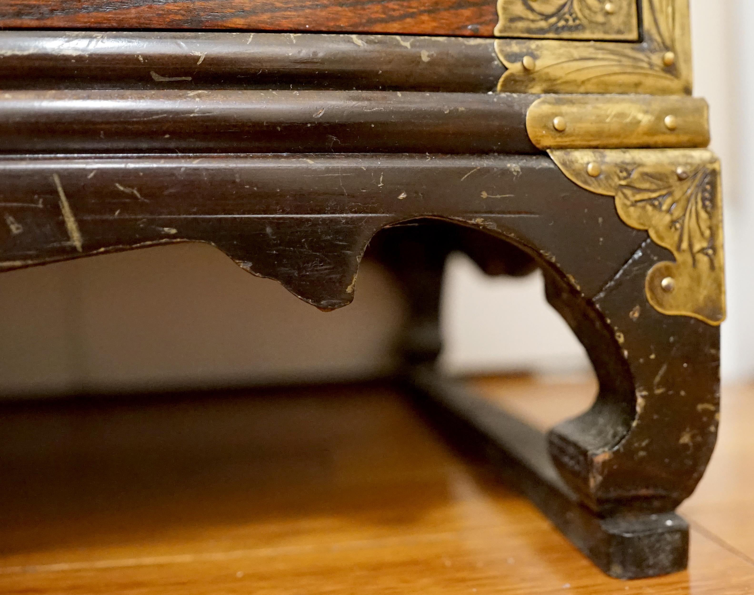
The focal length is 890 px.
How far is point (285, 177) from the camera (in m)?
0.297
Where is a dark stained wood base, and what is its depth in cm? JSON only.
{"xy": [546, 486], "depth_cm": 36.8}
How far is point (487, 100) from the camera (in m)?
0.311
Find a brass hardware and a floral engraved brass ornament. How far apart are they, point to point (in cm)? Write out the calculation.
Brass hardware: pixel (617, 122), depth ≈ 31.6 cm
Floral engraved brass ornament: pixel (666, 218), depth ≈ 31.9 cm
Difference in the image plane ≈ 3.9 cm
Depth difference = 31.9 − 31.6 = 0.3 cm
Straight-line distance = √(difference in the image plane² + depth difference²) = √(3.9² + 0.3²) = 3.9 cm
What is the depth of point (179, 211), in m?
0.291
